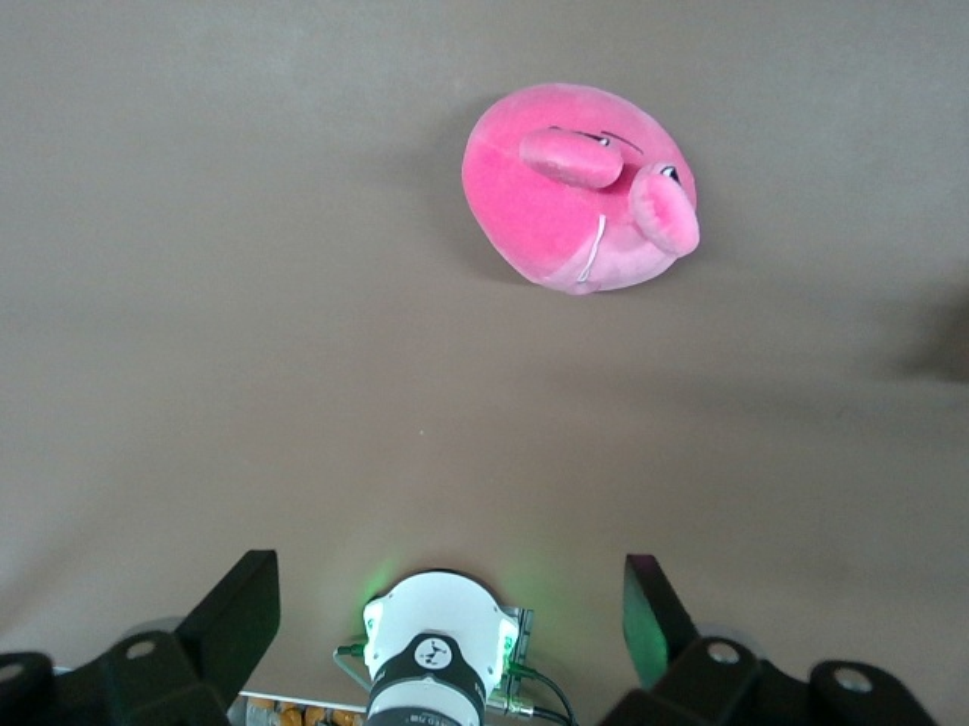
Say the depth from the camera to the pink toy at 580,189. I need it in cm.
38.4 centimeters
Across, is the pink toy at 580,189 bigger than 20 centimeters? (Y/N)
N
